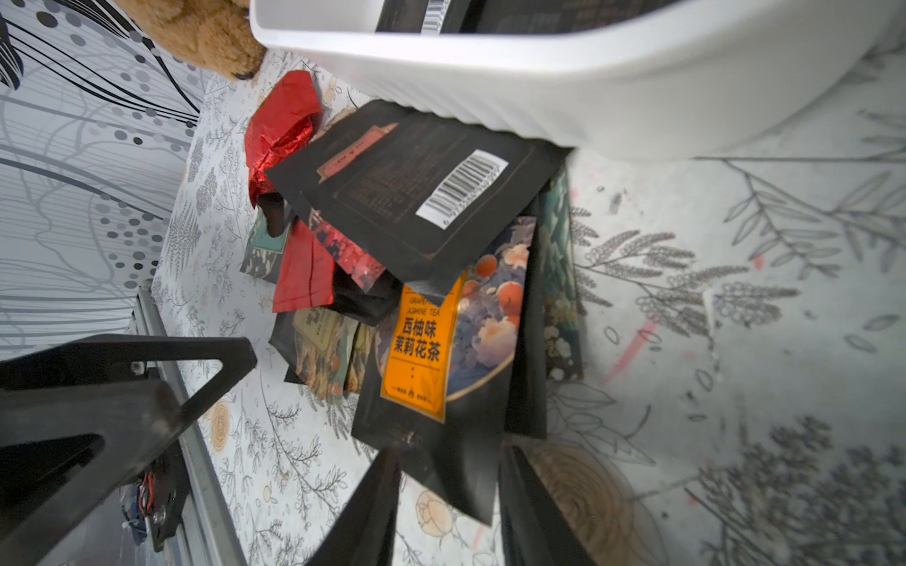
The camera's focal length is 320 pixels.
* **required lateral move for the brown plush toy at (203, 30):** left
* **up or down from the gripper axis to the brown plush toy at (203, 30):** up
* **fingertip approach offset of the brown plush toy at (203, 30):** 0.30 m
